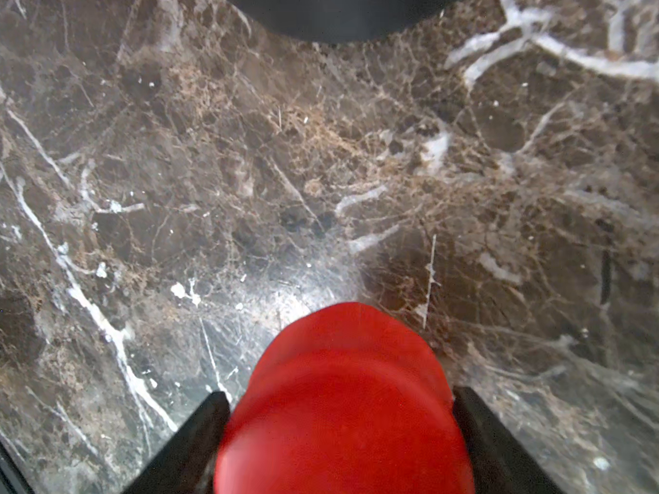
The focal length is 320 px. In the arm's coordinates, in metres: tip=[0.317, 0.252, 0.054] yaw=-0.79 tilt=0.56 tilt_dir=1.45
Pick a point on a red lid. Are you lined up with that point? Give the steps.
Red lid: at (345, 436)
Spot straight below the gripper: (343, 407)
Error right in the image: about 0.011 m
Error up in the image: about 0.011 m, after correcting for the viewing angle (in raw pixels, the point is below the landing spot)
Image right, in the arm's axes = (cos(yaw), sin(yaw)) = (cos(-0.79), sin(-0.79)) = (0.704, -0.710)
Image up, in the arm's axes = (-sin(yaw), cos(yaw)) = (0.710, 0.704)
Move = error right * image right + error up * image up = 0.011 * (0.704, -0.710) + 0.011 * (0.710, 0.704) = (0.016, 0.000) m
Target = tip + move = (0.317, 0.252) + (0.016, 0.000) = (0.333, 0.252) m
Length of the move = sqrt(0.016^2 + 0.000^2) = 0.016 m
Lined up (within 0.02 m)? 0.016 < 0.02, so yes
